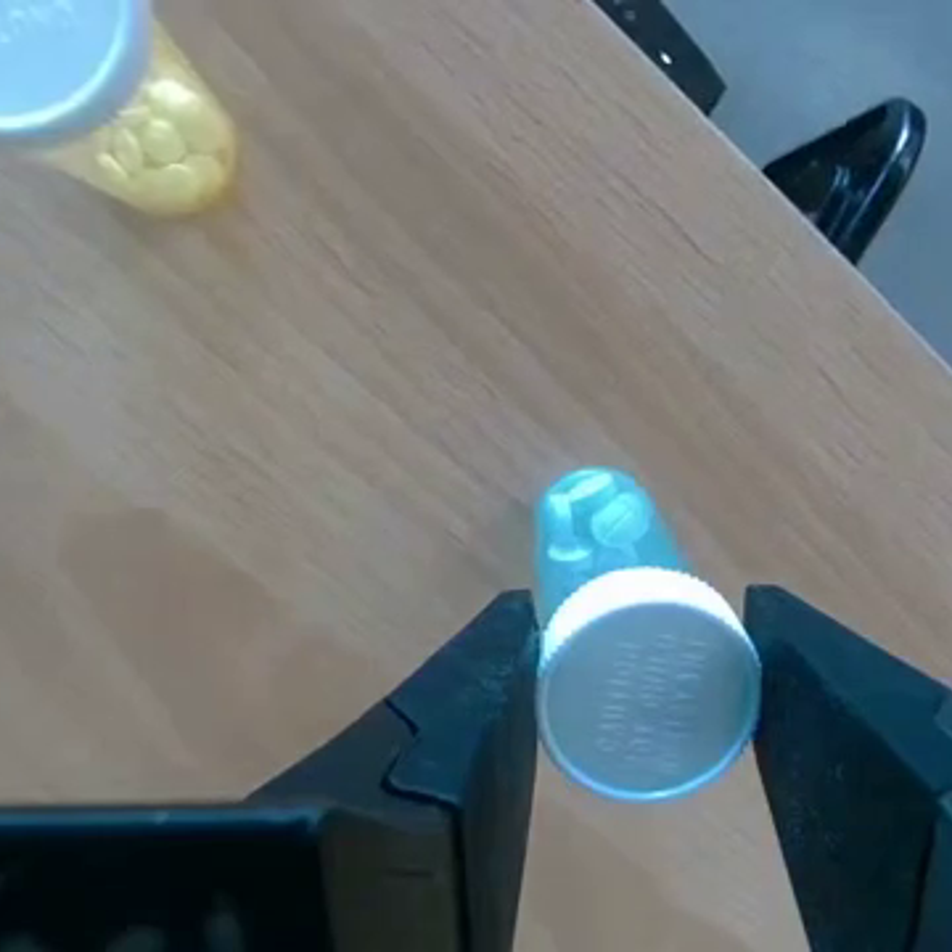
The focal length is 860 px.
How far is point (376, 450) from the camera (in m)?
0.159
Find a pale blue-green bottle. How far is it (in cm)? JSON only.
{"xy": [614, 622], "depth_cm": 9.2}
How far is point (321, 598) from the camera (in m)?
0.157
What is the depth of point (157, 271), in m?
0.147
